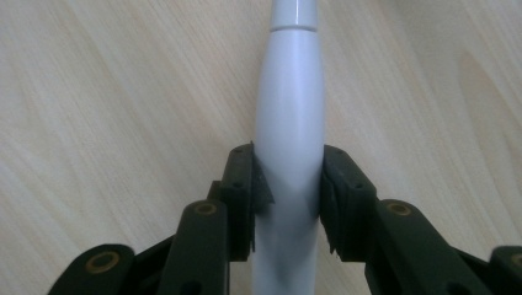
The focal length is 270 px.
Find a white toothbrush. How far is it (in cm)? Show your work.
Location: (289, 129)
Edge pixels: (254, 146), (322, 149)
Apparent size = √((322 - 254)² + (149 - 146)²) = 68 px
True size ≈ 2.3 cm
Depth = focal length · true size / apparent size = 270 · 2.3 / 68 = 9.1 cm
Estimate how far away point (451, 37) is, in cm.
13.1
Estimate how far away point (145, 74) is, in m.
0.13
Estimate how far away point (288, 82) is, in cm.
8.5
